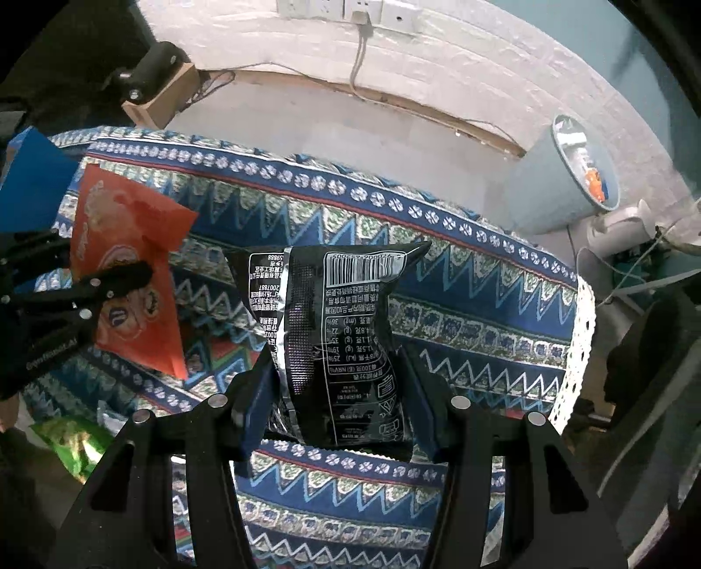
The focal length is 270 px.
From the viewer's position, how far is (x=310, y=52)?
52.9 centimetres

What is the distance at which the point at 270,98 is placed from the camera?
2.118 feet

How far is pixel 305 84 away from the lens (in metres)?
0.647

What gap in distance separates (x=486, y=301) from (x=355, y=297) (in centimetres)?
14.4

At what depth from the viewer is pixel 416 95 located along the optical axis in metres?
0.586

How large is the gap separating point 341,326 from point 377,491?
184 mm

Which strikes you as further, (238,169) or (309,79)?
(309,79)

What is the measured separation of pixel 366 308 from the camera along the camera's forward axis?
96 mm

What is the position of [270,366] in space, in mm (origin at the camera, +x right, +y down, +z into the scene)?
(-26, 31, 96)

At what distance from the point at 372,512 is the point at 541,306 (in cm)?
23.3

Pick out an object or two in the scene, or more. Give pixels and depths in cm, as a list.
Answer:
- black snack bag [337,342]: 9.5 cm

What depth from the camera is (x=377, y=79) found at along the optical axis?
575 millimetres

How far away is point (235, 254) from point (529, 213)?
69.9 centimetres

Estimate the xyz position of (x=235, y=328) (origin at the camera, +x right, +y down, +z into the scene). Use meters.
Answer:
(-0.081, 0.035, 0.198)

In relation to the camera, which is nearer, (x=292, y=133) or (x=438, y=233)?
(x=438, y=233)

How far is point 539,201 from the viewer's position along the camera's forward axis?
1.587 feet

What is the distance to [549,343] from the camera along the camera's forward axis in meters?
0.180

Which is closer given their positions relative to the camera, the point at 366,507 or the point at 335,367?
the point at 335,367
